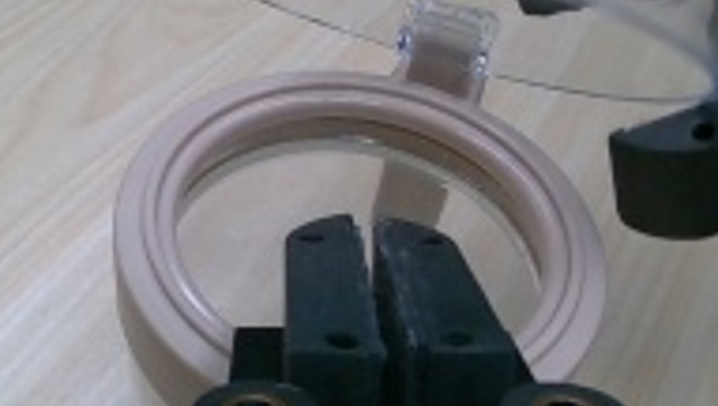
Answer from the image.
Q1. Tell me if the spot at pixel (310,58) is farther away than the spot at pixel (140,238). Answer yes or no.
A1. yes

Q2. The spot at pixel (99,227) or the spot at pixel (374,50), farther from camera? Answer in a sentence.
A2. Of the spot at pixel (99,227) and the spot at pixel (374,50), the one sitting further away is the spot at pixel (374,50).

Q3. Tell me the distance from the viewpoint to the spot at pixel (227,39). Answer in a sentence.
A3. In this image, the depth of the spot at pixel (227,39) is roughly 32.5 cm.

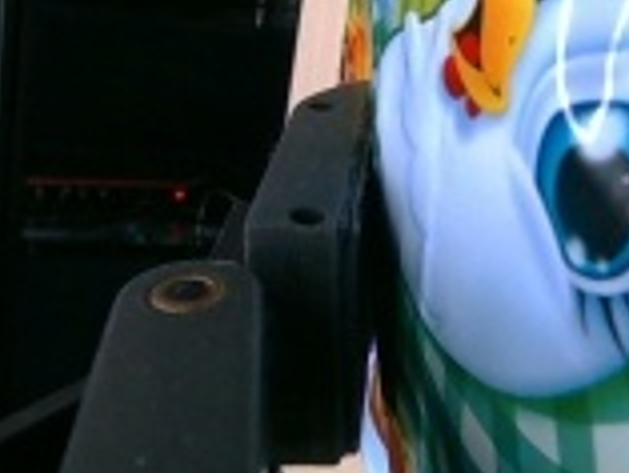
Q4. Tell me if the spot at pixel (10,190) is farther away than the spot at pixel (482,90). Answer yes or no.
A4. yes

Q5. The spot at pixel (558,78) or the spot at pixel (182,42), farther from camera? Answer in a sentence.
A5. Of the spot at pixel (558,78) and the spot at pixel (182,42), the one sitting further away is the spot at pixel (182,42).

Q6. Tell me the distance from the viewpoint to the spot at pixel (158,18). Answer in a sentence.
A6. In this image, the depth of the spot at pixel (158,18) is roughly 179.1 cm.

